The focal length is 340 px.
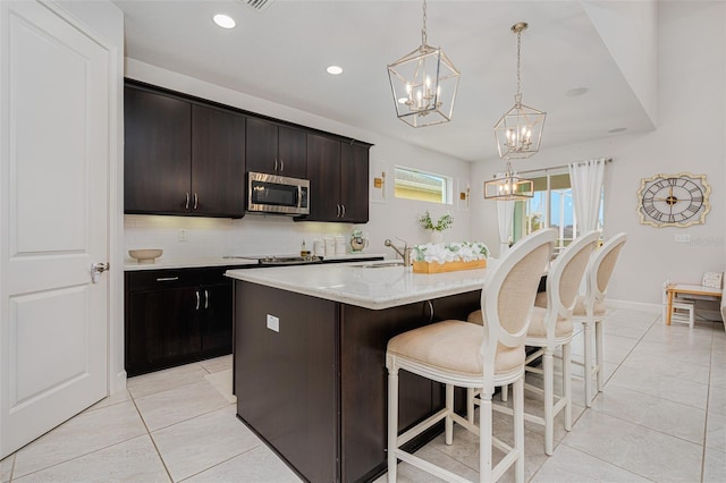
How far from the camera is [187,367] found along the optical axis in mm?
2920

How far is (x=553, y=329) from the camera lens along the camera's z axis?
5.80 ft

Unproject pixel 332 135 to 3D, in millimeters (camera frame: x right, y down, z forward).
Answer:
(-383, -1350, 4324)

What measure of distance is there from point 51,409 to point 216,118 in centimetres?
258

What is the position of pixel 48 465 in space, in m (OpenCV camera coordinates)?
(-1.52, 1.08, 1.64)

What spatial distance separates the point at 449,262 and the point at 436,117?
3030 mm

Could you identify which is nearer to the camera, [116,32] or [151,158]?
[116,32]

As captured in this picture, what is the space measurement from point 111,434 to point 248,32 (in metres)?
2.89

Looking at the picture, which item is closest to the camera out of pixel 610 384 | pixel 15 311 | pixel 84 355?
pixel 15 311

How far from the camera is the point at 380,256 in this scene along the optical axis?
479cm

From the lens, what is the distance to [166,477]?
1.55 meters

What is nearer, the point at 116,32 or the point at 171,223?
the point at 116,32

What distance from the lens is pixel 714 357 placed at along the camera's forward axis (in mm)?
3164

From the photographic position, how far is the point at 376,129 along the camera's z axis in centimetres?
521

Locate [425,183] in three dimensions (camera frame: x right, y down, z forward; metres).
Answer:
(1.20, -1.11, 6.45)

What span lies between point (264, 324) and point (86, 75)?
203cm

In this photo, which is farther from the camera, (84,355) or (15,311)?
(84,355)

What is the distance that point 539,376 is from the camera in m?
2.79

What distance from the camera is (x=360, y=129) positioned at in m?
5.18

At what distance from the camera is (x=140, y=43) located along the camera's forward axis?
287 centimetres

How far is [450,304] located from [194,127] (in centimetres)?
279

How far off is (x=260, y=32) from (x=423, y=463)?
10.1ft

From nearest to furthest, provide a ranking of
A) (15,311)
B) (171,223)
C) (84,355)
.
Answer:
1. (15,311)
2. (84,355)
3. (171,223)
